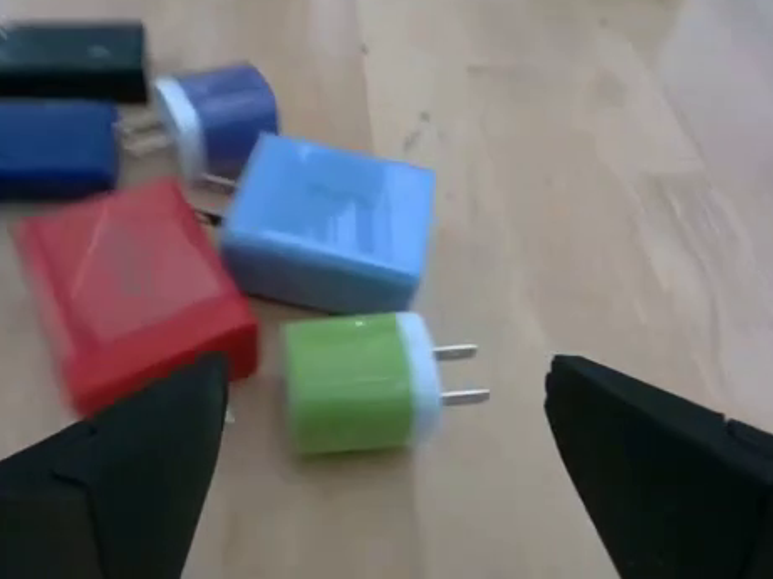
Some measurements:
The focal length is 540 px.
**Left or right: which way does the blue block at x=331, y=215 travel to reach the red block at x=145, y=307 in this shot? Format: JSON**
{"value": "left"}

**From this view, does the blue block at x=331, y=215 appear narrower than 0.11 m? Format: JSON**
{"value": true}

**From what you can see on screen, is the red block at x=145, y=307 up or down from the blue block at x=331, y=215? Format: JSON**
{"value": "down"}

